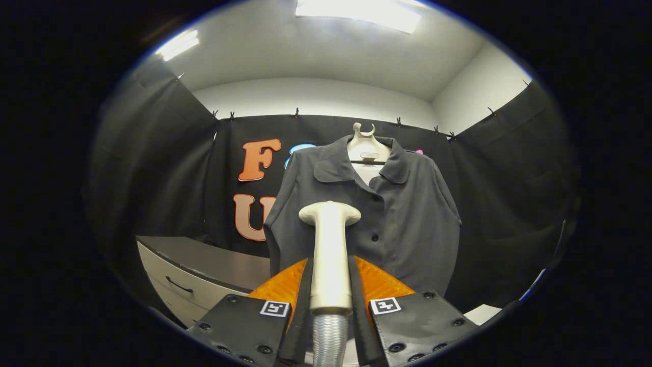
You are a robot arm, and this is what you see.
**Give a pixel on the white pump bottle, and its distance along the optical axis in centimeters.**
no white pump bottle visible

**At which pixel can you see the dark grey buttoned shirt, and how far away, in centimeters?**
<402, 214>, 34 cm

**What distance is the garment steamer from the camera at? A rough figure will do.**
15 cm

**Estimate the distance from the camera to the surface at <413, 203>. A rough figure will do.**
35 cm

